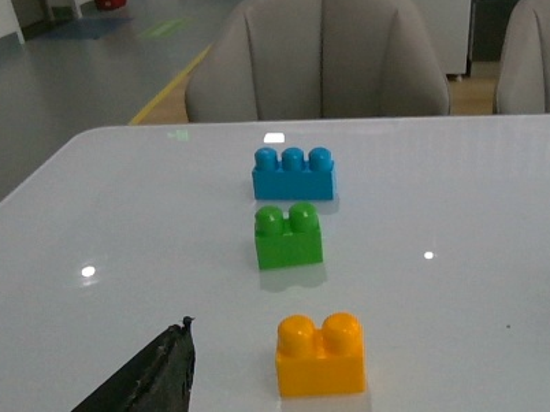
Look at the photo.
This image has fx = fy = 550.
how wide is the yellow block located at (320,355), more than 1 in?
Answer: yes
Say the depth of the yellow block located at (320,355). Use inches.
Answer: roughly 15.2 in
